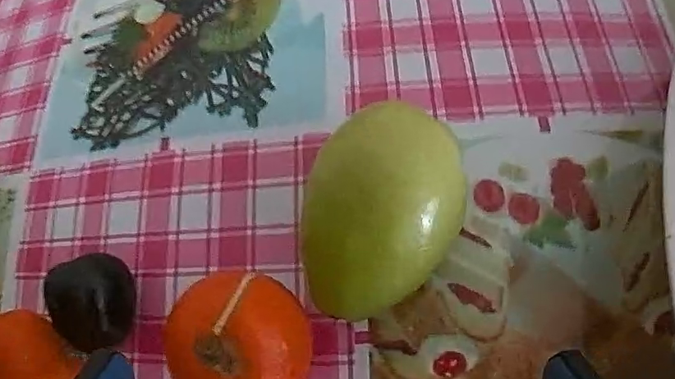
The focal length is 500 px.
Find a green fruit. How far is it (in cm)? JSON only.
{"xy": [384, 187], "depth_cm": 10.9}
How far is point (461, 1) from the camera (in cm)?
16.4
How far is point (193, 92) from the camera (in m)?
0.169
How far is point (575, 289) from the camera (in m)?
0.128
